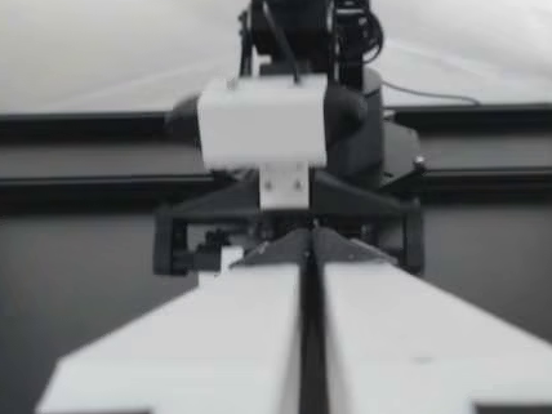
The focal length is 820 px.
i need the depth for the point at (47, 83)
I'd say 99.7 cm.
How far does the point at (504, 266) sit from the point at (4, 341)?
38.3 cm or so.
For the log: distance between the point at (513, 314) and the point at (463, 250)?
About 9.2 cm apart.
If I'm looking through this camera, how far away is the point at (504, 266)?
That's 64.8 cm.
